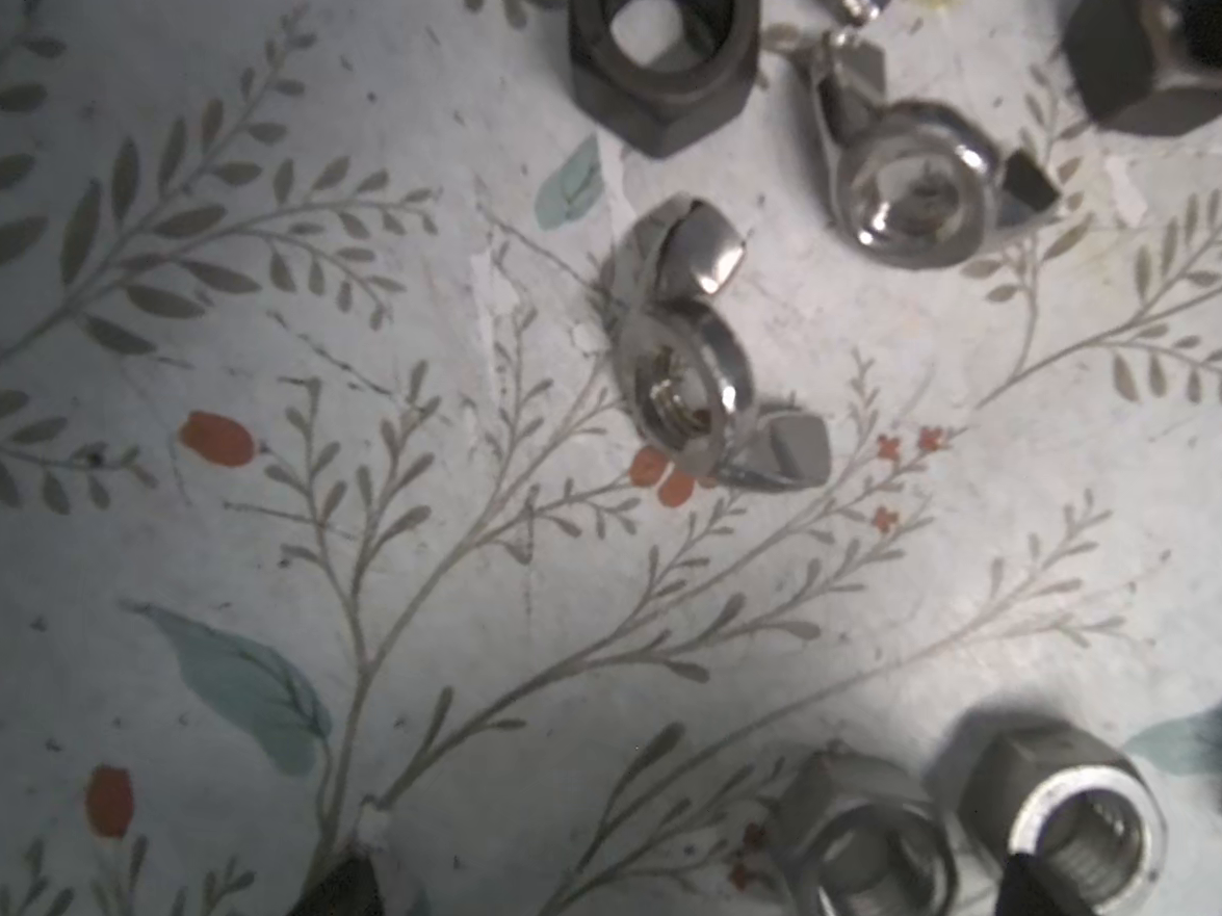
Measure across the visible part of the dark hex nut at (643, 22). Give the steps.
Real span ≈ 2.2 cm
Endpoints: (569, 22), (759, 22)
Span in the image = 759 − 569 = 190 px
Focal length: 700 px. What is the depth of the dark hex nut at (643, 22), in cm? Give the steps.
Depth = focal length × real span ÷ span in the image = 700 × 2.2 ÷ 190 = 8.1 cm
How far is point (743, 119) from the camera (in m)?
0.097
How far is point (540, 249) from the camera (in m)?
0.095
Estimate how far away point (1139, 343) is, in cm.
10.5
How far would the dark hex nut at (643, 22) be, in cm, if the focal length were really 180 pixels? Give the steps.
Depth = focal length × real span ÷ span in the image = 180 × 2.2 ÷ 190 = 2.1 cm
